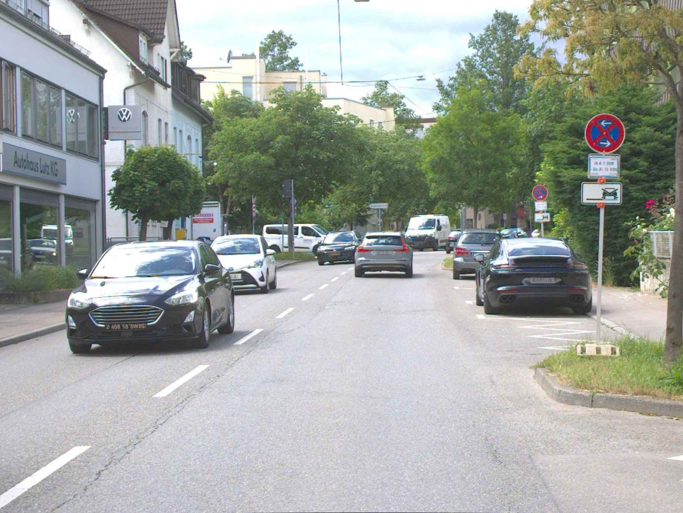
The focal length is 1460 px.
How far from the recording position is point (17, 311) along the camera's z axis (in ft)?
85.4

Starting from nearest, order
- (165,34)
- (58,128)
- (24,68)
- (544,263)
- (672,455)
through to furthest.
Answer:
(672,455)
(544,263)
(24,68)
(58,128)
(165,34)

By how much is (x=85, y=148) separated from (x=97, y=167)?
5.53ft

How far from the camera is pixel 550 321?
24.3 metres

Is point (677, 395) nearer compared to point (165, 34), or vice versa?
point (677, 395)

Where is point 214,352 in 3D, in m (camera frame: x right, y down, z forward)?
(-1.53, 1.15, 17.75)

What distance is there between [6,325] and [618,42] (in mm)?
13015

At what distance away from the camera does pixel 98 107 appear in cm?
5133

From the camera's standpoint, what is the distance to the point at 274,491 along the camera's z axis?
832 cm

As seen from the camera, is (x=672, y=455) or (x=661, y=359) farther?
(x=661, y=359)

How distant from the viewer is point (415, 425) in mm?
11168

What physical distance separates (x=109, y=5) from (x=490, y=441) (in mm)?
51795

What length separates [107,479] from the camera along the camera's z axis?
880cm

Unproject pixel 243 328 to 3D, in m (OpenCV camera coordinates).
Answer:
(-1.45, 1.07, 21.88)

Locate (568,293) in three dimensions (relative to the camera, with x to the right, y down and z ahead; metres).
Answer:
(4.02, 0.64, 25.89)

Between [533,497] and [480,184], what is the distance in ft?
160

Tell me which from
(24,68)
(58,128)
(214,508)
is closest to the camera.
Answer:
(214,508)

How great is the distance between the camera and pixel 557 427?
11020 mm

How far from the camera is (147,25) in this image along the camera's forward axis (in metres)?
60.0

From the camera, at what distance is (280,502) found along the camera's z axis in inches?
316

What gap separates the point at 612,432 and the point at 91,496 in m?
4.18

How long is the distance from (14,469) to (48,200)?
42299mm

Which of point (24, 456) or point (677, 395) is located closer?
point (24, 456)
